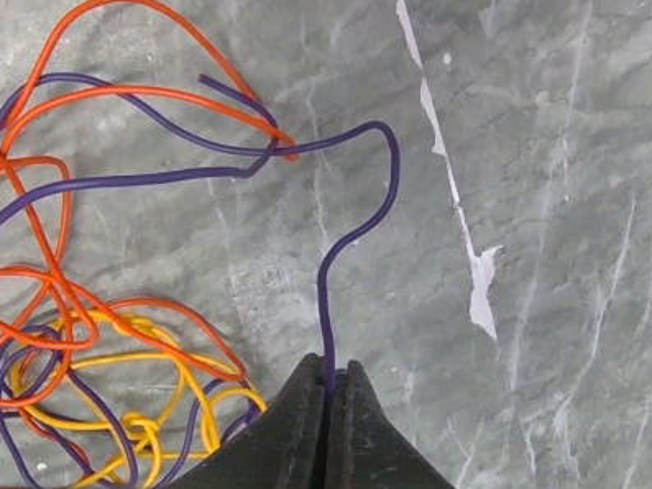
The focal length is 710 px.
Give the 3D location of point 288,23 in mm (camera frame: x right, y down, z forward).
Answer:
(-10, -59, 194)

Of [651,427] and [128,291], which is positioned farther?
[651,427]

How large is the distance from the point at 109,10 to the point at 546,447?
198 millimetres

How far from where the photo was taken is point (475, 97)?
20.7 cm

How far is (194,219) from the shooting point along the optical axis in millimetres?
207

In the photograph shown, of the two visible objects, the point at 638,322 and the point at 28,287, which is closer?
the point at 28,287

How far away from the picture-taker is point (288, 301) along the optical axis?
21.8cm

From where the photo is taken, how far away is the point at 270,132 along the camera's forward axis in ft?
0.660

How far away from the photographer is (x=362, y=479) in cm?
8.1

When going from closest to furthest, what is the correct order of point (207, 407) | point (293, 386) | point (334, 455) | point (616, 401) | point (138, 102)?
1. point (334, 455)
2. point (293, 386)
3. point (138, 102)
4. point (207, 407)
5. point (616, 401)

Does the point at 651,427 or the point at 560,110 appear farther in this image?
the point at 651,427

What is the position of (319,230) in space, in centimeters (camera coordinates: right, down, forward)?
(-0.2, -0.4, 21.2)

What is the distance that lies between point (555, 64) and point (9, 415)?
190mm

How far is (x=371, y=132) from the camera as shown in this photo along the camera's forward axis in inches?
8.11

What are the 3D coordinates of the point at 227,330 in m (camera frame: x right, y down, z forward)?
(-0.030, 0.027, 0.218)

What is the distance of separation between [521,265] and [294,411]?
0.445ft

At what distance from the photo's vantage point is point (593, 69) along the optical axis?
0.209 metres

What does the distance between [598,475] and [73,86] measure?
8.65 inches

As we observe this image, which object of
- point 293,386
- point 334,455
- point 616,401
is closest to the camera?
point 334,455

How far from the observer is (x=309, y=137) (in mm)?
204

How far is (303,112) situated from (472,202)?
58 millimetres

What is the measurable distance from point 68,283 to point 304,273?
68 mm

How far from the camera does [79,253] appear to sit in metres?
0.205
